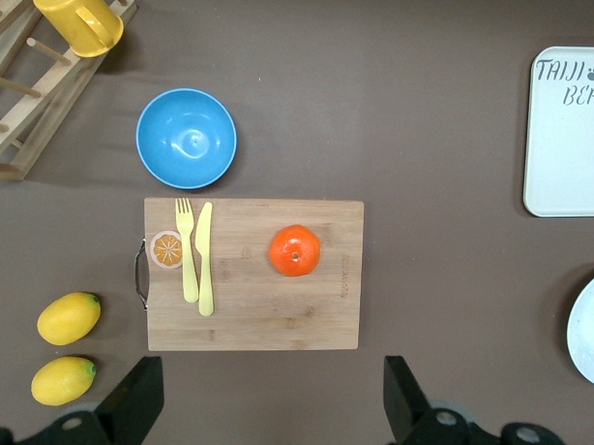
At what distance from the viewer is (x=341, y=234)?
57.7 cm

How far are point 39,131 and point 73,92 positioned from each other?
0.074 m

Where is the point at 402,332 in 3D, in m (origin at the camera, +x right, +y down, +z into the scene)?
(0.174, 0.181, 0.615)

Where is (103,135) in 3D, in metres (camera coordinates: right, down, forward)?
(-0.285, -0.128, 0.551)

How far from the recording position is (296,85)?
0.562 m

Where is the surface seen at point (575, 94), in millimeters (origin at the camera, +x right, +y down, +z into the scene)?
(443, -204, 591)

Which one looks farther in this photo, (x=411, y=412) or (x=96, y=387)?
(x=96, y=387)

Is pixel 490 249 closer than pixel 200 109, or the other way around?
pixel 200 109

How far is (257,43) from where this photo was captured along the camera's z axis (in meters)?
0.551

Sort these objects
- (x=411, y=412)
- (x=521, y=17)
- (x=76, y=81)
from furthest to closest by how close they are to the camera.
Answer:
1. (x=521, y=17)
2. (x=76, y=81)
3. (x=411, y=412)

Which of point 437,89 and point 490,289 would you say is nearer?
point 437,89

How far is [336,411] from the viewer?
62.1cm

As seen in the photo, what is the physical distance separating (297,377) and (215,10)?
0.580 m

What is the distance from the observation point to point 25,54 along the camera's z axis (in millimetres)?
533

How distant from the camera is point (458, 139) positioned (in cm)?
58.9

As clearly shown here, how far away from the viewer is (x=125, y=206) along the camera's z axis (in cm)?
56.3

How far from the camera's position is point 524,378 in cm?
64.0

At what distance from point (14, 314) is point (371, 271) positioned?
1.814 ft

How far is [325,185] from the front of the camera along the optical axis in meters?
0.581

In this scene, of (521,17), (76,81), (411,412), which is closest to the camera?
(411,412)

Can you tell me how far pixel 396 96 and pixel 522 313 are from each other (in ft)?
1.380

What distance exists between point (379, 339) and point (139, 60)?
1.858ft

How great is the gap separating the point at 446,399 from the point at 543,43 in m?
0.599
